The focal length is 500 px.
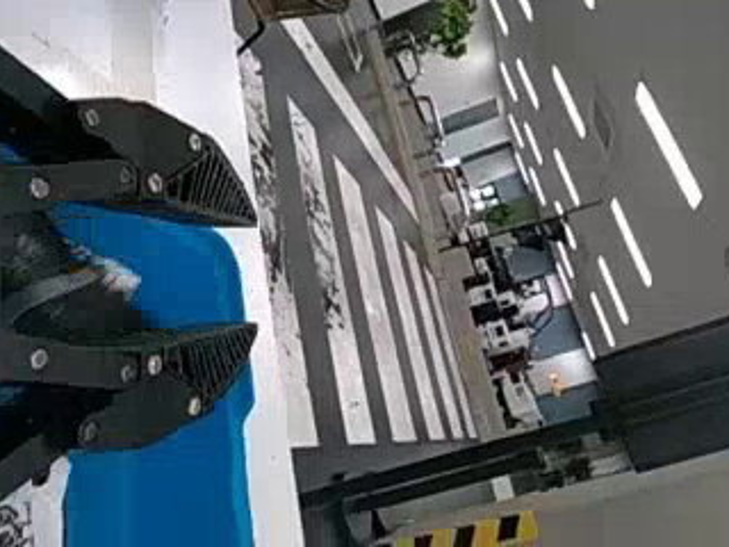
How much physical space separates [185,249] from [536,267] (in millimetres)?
10247

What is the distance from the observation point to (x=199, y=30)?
608 millimetres

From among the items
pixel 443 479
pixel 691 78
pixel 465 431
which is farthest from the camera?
pixel 465 431

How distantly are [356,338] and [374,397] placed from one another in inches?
15.15

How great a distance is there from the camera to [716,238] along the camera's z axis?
381.8cm

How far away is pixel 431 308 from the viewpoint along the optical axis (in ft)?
19.398

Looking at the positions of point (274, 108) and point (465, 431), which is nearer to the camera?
point (274, 108)

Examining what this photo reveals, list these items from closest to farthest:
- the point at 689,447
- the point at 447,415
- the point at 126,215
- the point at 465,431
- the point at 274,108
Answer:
1. the point at 126,215
2. the point at 689,447
3. the point at 274,108
4. the point at 447,415
5. the point at 465,431

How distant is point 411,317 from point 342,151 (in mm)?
1637

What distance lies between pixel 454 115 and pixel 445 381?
5293 mm

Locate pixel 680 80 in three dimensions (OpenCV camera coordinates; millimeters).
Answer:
(2457, -1504, 3598)

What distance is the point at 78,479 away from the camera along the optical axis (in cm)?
27.9

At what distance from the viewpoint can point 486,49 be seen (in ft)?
27.071

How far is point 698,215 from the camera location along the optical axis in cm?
401.1

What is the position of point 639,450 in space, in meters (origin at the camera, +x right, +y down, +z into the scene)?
(0.779, 0.503, 1.330)

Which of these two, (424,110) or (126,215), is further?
(424,110)

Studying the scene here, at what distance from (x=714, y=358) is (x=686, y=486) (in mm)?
788

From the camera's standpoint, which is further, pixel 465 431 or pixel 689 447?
pixel 465 431

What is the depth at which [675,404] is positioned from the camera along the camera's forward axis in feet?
4.102

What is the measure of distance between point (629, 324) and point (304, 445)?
7177 mm

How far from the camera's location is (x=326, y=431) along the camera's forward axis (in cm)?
232.9

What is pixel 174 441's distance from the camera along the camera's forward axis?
0.307 m

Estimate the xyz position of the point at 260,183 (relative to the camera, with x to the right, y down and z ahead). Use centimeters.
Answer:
(-50.9, -45.0, 252.7)
